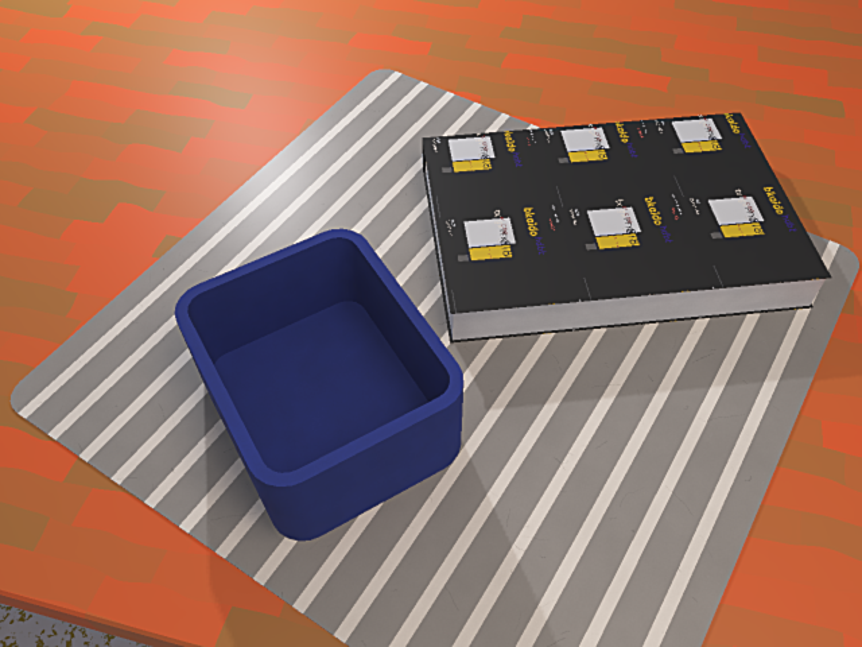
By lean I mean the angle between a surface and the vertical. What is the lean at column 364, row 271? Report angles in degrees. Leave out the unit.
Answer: 0
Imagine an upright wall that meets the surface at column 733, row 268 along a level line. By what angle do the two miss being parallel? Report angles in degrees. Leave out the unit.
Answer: 90
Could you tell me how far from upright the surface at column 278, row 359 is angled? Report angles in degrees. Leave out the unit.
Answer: 90
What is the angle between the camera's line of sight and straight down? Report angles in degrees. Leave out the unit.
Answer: 37
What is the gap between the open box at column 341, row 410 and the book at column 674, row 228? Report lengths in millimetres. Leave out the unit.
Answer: 30
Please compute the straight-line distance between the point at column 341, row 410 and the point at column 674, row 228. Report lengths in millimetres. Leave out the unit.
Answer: 257
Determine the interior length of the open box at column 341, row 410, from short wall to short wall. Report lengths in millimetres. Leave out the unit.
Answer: 132
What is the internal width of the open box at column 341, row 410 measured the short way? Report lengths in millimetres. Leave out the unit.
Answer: 107
